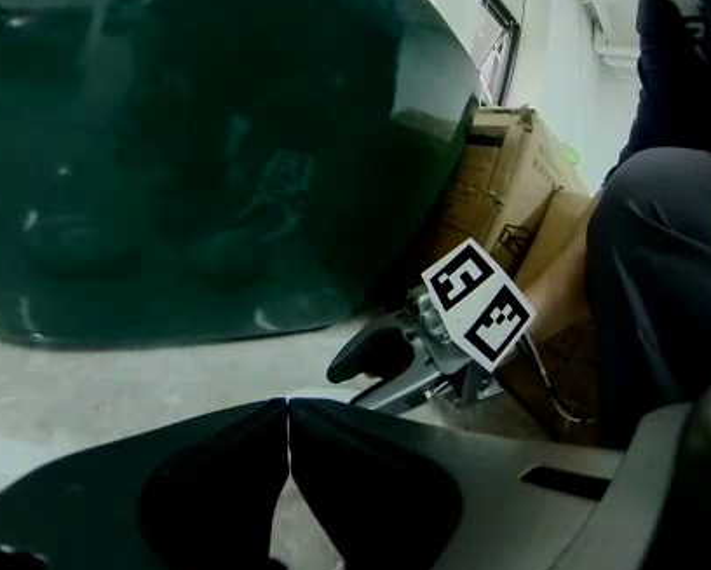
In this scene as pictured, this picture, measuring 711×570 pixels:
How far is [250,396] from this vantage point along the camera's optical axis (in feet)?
1.00

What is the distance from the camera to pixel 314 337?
0.49m

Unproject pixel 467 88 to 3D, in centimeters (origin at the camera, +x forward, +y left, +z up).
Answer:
(37.6, -20.3, 31.6)

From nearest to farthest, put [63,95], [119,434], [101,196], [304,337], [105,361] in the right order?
[63,95] → [101,196] → [119,434] → [105,361] → [304,337]

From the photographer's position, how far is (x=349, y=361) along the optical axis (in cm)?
30.5

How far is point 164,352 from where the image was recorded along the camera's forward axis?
29.6cm

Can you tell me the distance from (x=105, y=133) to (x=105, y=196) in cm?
5.6

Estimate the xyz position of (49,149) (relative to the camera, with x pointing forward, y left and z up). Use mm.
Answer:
(101, 230, 109)

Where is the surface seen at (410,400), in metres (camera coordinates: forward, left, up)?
(0.238, -0.053, -0.105)

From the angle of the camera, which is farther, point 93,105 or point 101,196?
point 101,196

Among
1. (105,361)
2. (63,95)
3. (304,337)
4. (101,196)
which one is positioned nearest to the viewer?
(63,95)

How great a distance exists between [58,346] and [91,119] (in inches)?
11.46

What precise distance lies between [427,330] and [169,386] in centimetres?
30.2

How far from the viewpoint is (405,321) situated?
29.6 centimetres

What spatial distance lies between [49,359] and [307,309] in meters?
0.40

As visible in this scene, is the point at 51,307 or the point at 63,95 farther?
the point at 51,307

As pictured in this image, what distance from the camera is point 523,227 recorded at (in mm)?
563

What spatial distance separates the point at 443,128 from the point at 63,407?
25.20 inches

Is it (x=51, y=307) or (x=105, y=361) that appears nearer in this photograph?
(x=51, y=307)

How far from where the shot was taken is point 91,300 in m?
0.19

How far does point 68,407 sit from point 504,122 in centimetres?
84.3

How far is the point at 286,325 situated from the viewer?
436 millimetres

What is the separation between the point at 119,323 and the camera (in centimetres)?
23.2
